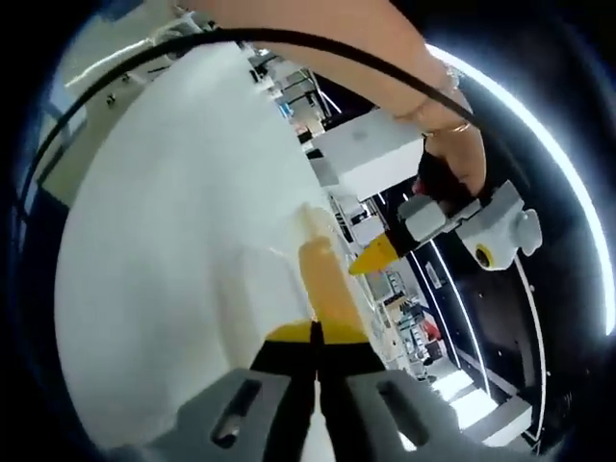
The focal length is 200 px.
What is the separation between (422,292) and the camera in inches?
185.89

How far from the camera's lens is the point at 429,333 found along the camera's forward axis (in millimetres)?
4435

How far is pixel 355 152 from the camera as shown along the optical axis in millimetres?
3025

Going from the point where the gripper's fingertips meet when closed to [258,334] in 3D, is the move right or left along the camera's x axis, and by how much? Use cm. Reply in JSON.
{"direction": "left", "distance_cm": 6.9}

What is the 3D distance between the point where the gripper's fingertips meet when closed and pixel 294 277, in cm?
19.8

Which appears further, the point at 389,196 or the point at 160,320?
the point at 389,196

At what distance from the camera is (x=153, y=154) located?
0.424 feet

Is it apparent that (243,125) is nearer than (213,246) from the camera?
No

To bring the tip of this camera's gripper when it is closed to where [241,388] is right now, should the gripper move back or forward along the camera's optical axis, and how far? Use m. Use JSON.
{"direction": "back", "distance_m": 0.081}

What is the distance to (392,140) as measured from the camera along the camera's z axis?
2.891 m

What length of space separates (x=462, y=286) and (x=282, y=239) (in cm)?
463.0

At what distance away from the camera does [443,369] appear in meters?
4.005

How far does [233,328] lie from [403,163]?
368.4 centimetres

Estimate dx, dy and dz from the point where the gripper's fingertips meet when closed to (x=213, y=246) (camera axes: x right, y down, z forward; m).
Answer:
(-0.111, -0.043, 0.044)

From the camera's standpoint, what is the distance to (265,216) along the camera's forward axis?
0.322 meters

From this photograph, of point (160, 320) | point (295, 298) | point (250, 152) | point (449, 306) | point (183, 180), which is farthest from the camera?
point (449, 306)

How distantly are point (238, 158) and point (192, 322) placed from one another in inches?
11.39

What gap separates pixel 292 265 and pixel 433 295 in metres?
5.419

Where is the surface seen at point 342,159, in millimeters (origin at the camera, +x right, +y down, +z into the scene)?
(363, -1177, 3059)

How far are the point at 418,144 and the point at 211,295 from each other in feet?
11.795

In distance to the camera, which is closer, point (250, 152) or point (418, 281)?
point (250, 152)

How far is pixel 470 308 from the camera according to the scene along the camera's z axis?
11.010 feet

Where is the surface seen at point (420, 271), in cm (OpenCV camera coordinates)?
(266.6, 101.7, 484.3)

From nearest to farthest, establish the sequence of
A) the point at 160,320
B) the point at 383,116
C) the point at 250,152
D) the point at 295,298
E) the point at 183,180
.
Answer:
the point at 160,320
the point at 183,180
the point at 295,298
the point at 250,152
the point at 383,116

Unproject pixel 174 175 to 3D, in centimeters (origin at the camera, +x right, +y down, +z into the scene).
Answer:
(-13.9, -5.5, 15.3)

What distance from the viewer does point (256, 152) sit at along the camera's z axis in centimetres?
43.1

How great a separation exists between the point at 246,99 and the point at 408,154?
10.293ft
